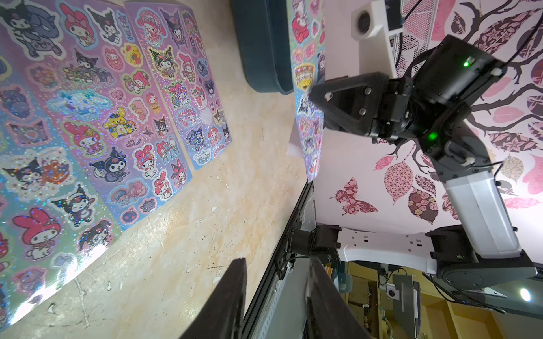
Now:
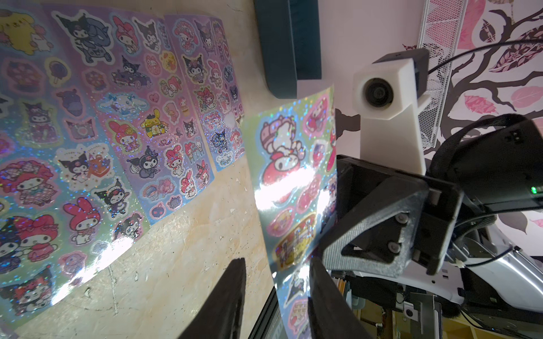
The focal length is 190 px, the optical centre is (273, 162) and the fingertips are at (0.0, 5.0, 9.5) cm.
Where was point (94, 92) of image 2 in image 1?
[44, 91]
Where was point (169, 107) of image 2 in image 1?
[136, 104]
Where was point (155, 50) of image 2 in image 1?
[115, 42]
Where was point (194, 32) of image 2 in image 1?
[161, 22]
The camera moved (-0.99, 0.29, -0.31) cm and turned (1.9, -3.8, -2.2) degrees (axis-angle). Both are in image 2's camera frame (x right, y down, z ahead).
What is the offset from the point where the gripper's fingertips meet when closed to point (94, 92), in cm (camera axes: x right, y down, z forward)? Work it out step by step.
In image 1: (44, 91)
Lens distortion: small
Without the rotation = (44, 91) rotated by (-1.9, 3.8, 2.2) degrees = (77, 95)
Parallax in x = 77 - 94 = -17 px
Pixels from centre = 77 - 273 = -196 px
Depth = (focal length × move right - pixels from centre × move ahead) / parallax = (190 × (-0.99) - (-196) × (-0.31)) / (-17) = (-188.1 - 60.76) / (-17) = -248.86 / (-17) = 14.6 cm
Right of the camera ≈ -13.8 cm
Down from the camera ≈ -5.1 cm
From the fingertips = (right, down, depth) - fingertips = (-13.8, -5.1, 14.6) - (0.0, 5.0, 9.5) = (-13.8, -10.1, 5.1) cm
Between the fingers? no
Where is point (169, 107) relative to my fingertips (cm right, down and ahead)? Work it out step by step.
In image 1: (136, 104)
Lens distortion: small, but non-square pixels can throw off triangulation
Depth ≈ 18.8 cm
Right of the camera ≈ -10.3 cm
Down from the camera ≈ -5.2 cm
From the fingertips = (right, down, depth) - fingertips = (-10.3, -5.2, 18.8) - (0.0, 5.0, 9.5) = (-10.3, -10.2, 9.3) cm
Between the fingers? no
